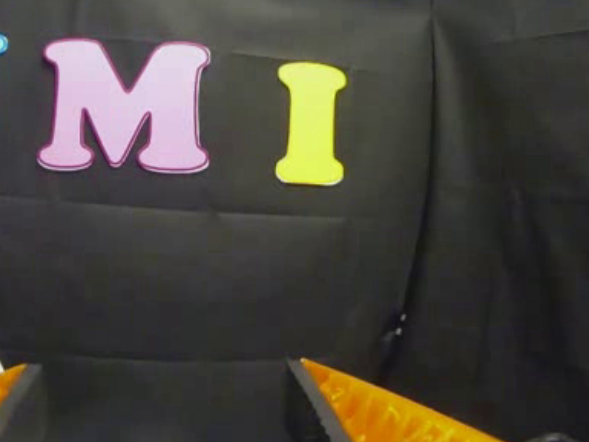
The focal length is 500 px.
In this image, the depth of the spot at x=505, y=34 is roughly 106.1 cm.
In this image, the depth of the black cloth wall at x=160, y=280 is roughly 99.0 cm.
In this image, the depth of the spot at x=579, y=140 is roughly 91.1 cm.
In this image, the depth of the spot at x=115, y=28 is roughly 92.7 cm.
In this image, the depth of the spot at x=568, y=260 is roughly 92.2 cm.
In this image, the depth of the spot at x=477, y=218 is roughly 113.8 cm.
